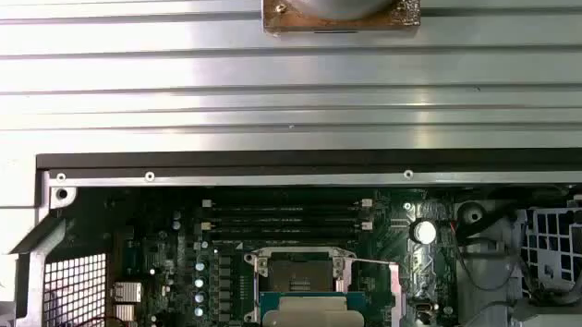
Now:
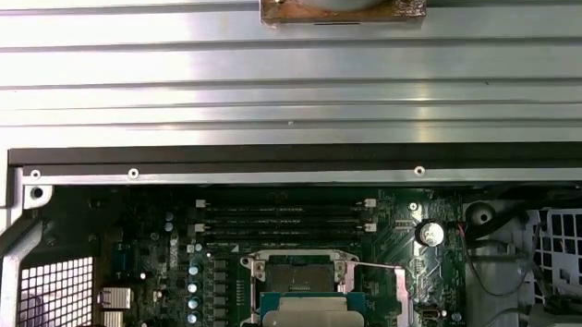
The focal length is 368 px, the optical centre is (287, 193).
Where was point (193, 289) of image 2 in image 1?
[200, 284]
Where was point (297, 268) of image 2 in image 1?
[297, 264]
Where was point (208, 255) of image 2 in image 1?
[214, 251]
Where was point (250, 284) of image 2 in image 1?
[254, 279]
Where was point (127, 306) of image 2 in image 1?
[137, 299]
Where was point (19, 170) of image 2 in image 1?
[46, 173]
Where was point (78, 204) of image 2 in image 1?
[96, 204]
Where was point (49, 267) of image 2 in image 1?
[68, 262]
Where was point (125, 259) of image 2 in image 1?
[135, 255]
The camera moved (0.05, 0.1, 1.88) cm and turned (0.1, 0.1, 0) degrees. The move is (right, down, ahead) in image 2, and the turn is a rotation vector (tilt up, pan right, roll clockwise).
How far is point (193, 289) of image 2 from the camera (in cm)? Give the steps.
Same point in image 1: (200, 284)
Lens distortion: small
Without the rotation = (200, 284) rotated by (-0.1, -0.1, 0) degrees = (199, 285)
Disparity in x = 199 - 193 = 6 px, too small to triangulate
Depth by eye: about 31.3 cm
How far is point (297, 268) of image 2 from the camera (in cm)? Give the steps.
Same point in image 1: (297, 264)
Lens distortion: small
Without the rotation = (297, 264) rotated by (-0.1, -0.1, 0) degrees = (296, 265)
Disparity in y = 265 - 268 = -3 px, too small to triangulate
Depth by eye: about 31.7 cm
